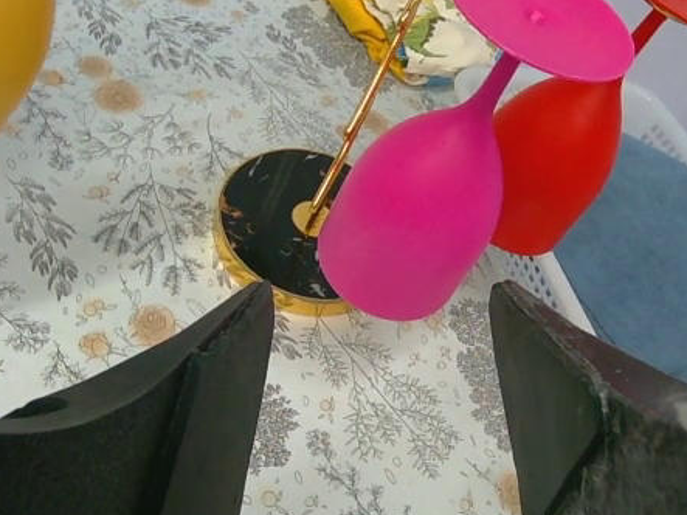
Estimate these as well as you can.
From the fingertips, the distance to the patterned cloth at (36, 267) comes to 35.1 cm.
